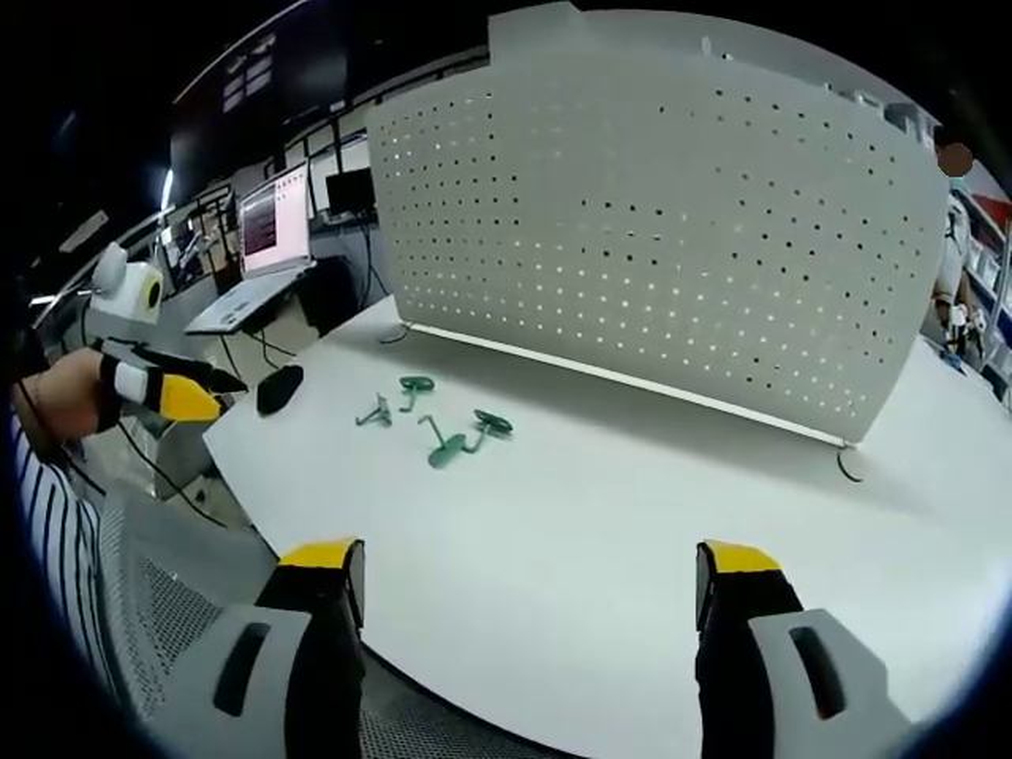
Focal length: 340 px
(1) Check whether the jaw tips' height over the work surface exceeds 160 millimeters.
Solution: No
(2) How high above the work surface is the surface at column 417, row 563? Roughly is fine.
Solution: 0 millimeters
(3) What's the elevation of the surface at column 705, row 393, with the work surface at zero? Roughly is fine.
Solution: 15 millimeters
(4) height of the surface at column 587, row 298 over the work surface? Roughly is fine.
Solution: 99 millimeters
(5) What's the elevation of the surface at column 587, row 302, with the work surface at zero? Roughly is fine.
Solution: 94 millimeters
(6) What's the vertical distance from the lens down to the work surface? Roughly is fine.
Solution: 247 millimeters
